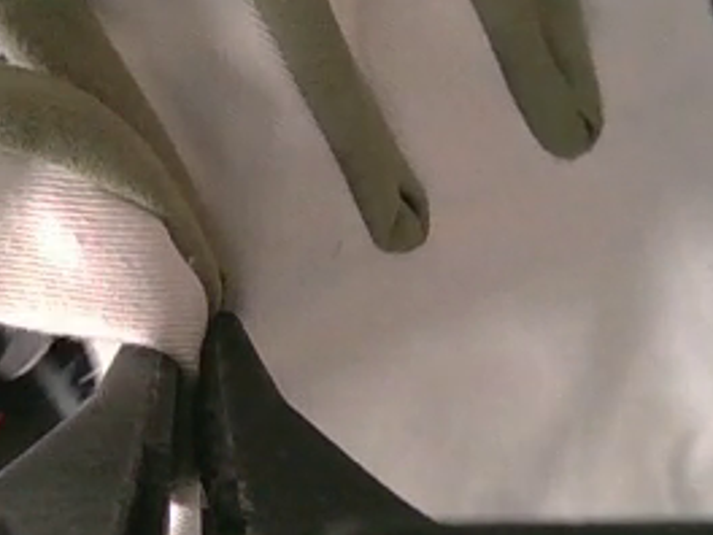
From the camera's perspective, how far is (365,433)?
6.66 inches

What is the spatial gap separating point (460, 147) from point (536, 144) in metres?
0.01

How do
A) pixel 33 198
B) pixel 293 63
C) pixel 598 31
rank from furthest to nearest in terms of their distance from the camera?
pixel 598 31
pixel 293 63
pixel 33 198

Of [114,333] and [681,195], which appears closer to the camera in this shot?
[114,333]

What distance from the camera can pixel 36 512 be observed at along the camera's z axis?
0.254 feet

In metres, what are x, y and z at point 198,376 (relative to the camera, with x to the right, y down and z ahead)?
(-0.018, 0.012, 0.121)

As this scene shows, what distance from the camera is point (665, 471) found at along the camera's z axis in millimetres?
196

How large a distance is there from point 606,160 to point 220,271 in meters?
0.07

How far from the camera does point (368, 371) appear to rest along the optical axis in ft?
0.55

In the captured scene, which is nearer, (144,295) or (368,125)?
(144,295)

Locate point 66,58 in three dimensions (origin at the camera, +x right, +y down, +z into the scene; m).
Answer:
(-0.038, -0.027, 0.133)

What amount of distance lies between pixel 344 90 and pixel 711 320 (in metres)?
0.08

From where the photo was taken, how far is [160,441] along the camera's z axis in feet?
0.32

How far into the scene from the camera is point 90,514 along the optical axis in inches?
3.02

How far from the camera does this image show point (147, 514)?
0.08 m

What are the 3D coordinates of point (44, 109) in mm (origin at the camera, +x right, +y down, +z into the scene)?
(-37, -19, 122)

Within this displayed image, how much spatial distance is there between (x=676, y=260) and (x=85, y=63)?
10.6cm

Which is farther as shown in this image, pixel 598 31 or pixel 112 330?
pixel 598 31

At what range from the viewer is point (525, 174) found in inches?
6.79

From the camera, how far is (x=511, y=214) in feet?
0.57

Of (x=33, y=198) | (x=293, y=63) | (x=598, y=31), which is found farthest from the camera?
(x=598, y=31)

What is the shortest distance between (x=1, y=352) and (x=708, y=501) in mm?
538

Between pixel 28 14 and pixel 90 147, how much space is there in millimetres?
22
